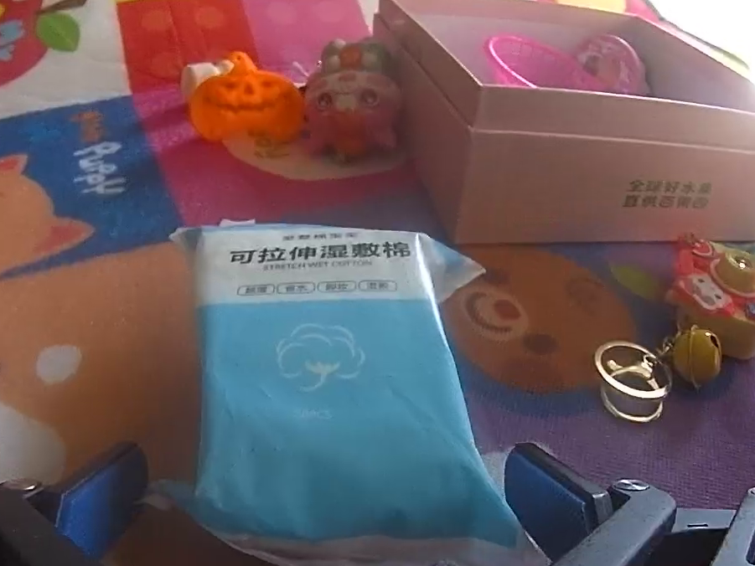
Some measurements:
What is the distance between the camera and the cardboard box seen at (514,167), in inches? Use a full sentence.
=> The distance between the lens and the cardboard box seen at (514,167) is 9.0 inches.
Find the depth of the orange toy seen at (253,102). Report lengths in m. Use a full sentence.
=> The orange toy seen at (253,102) sits 0.317 meters from the camera.
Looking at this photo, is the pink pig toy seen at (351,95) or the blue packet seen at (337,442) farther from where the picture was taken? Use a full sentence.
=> In this photo, of the pink pig toy seen at (351,95) and the blue packet seen at (337,442), the more distant one is the pink pig toy.
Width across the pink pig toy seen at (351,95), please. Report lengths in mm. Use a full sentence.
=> From the image, the width of the pink pig toy seen at (351,95) is estimated at 48 millimeters.
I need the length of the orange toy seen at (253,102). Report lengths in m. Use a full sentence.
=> At its longest, the orange toy seen at (253,102) measures roughly 0.060 meters.
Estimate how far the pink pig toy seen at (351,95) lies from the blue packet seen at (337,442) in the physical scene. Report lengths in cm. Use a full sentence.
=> A string stretched from the blue packet seen at (337,442) to the pink pig toy seen at (351,95) would measure 22.0 centimeters.
